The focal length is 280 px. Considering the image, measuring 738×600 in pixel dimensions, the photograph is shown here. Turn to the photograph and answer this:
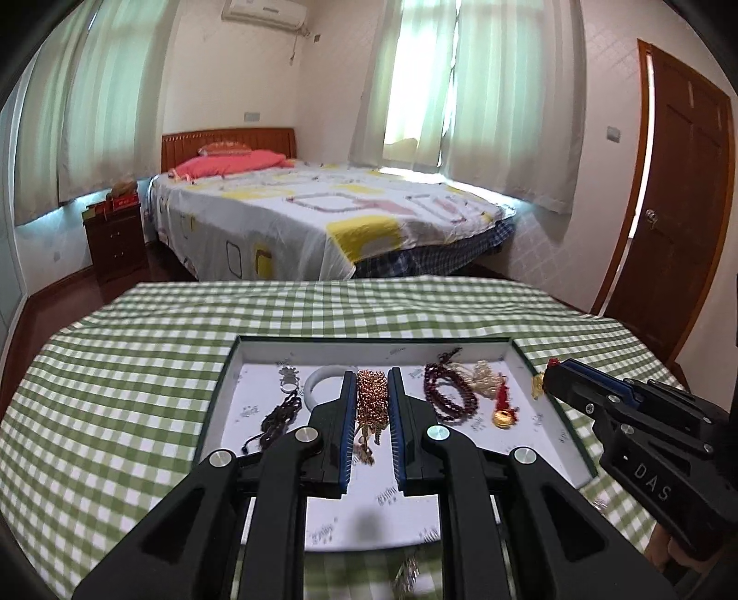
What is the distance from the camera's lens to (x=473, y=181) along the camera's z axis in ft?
5.085

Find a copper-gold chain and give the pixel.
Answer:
(371,399)

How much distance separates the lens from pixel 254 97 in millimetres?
1921

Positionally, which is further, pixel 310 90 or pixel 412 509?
pixel 310 90

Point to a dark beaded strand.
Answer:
(279, 418)

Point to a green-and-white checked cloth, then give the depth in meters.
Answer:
(139, 369), 0.250 meters

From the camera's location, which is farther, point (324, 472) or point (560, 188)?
point (560, 188)

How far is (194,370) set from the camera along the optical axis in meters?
0.272

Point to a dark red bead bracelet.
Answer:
(445,397)

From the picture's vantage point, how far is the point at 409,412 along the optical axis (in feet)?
0.294

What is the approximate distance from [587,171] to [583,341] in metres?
1.426

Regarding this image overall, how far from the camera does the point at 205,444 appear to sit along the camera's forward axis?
17.4cm

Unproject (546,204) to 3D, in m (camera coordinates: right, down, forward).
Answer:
(0.998, -0.604, 1.330)

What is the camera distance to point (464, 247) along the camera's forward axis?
108.5 cm

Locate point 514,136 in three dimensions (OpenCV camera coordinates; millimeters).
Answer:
(810, -993, 1258)

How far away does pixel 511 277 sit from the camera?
5.598ft

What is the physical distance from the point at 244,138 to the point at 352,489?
272.7 centimetres

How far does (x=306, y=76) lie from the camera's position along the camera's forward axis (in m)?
2.040

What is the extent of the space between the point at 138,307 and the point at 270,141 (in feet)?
8.239

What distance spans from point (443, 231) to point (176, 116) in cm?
230.1

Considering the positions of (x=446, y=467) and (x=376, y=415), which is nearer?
(x=446, y=467)

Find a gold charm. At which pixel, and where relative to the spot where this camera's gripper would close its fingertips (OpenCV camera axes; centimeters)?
[503, 411], offset (13.5, 7.1, 12.7)
